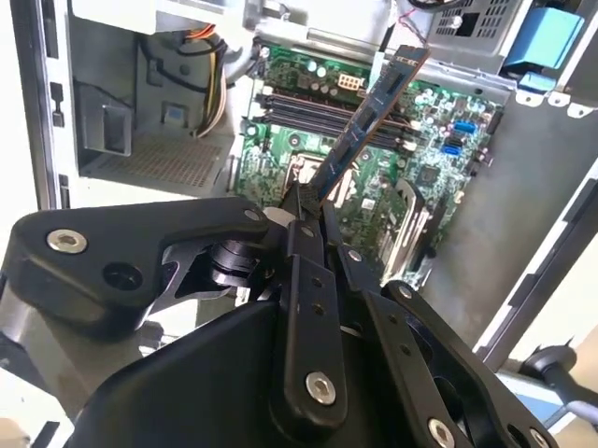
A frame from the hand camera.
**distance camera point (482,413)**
8.2 cm

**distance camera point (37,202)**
22.4 cm

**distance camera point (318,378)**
6.5 cm

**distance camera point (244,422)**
5.9 cm

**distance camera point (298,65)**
33.6 cm

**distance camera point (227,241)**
10.4 cm

